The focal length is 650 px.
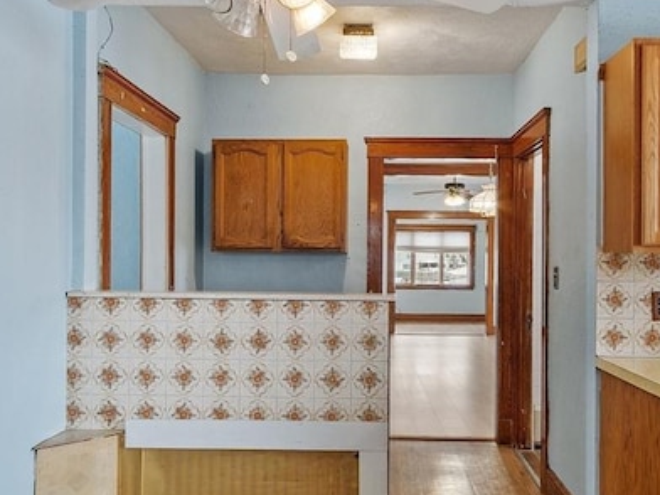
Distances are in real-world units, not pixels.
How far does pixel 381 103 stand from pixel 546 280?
1.76 metres

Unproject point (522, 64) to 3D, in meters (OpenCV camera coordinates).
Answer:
(1.28, -1.21, 4.26)

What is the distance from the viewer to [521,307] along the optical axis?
4.41 meters

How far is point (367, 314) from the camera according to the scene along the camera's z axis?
2.61 metres

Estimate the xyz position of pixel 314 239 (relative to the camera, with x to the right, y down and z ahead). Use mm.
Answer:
(-102, -50, 4332)

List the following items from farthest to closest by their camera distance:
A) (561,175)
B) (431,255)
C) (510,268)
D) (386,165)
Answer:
(431,255)
(386,165)
(510,268)
(561,175)

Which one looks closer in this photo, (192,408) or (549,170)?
(192,408)

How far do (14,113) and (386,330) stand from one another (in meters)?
1.57

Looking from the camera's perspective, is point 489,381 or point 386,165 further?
point 489,381

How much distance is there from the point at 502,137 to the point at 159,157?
235 centimetres

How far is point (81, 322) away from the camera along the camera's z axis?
2.72 metres

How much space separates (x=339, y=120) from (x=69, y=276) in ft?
7.97

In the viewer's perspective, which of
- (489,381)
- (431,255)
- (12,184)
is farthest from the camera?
(431,255)

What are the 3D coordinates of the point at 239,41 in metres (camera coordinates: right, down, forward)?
(-0.54, -1.25, 3.98)

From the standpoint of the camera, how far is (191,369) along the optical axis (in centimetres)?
268

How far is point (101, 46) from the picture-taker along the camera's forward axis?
293cm

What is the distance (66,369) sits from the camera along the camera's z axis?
273 centimetres

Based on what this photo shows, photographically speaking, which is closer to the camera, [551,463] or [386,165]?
[551,463]

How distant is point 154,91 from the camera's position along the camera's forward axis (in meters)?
3.60

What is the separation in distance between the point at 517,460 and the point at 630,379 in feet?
6.92

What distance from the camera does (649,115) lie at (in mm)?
2295

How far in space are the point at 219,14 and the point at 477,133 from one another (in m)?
3.25

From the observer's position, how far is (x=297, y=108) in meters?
4.66
